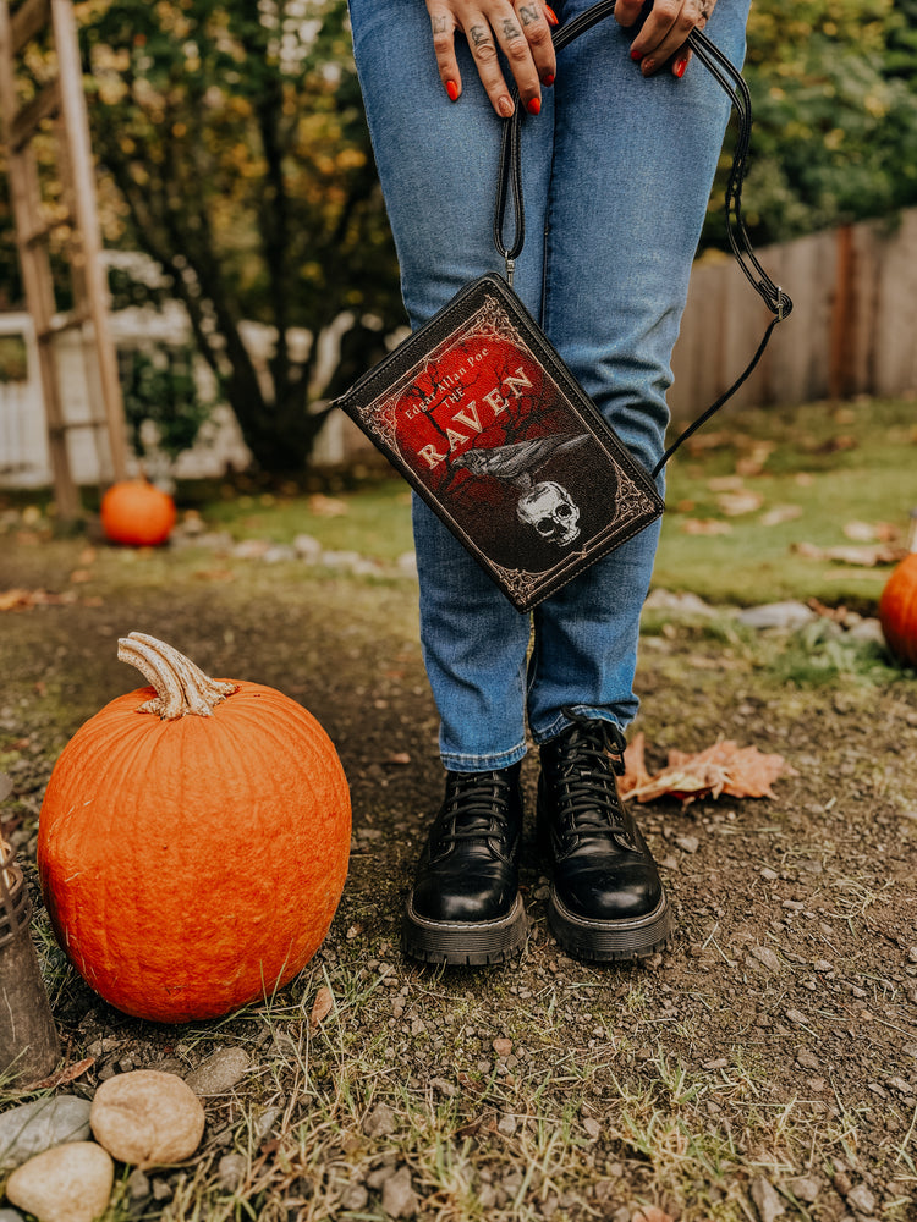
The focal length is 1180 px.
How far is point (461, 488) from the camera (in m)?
1.007
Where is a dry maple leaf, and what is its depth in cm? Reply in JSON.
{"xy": [703, 772], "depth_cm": 128.6}
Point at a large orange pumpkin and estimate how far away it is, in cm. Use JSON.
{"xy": [192, 841], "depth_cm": 89.9}
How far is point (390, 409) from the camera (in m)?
0.987
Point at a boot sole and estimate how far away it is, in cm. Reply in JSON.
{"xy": [609, 932], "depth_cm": 99.9}
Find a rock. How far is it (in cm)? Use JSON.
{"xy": [147, 1118], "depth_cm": 81.8}
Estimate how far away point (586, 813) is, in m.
1.087
